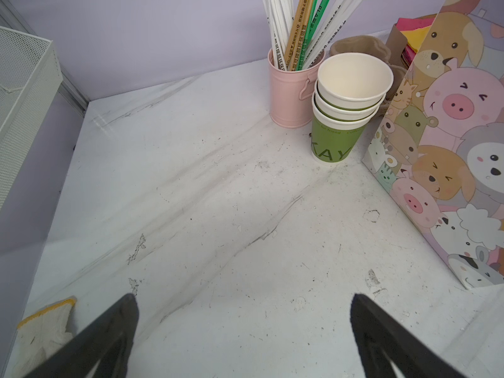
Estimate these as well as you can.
(1) If the gripper's shell got scuffed by the pink cup, which side, right or left in the camera's view, would the scuff least likely be on?
Solution: Left
(2) Should a rope on the white cartoon-animal paper bag seen at <458, 156> be pulled leftwards to centre it in the frame?
Solution: Yes
(3) After the wrist spins the camera 180 degrees about its viewing axis, where does the white cartoon-animal paper bag seen at <458, 156> appear, right or left?
Solution: Left
